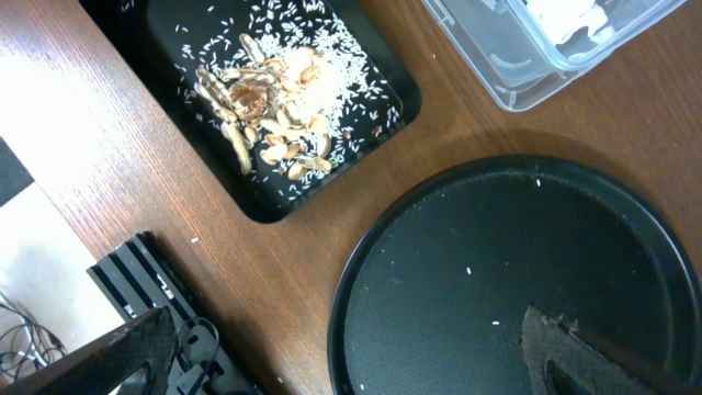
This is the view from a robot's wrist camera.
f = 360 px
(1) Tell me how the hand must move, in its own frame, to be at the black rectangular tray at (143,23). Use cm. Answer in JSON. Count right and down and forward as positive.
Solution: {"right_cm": -20.1, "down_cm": -7.4, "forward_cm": 30.7}
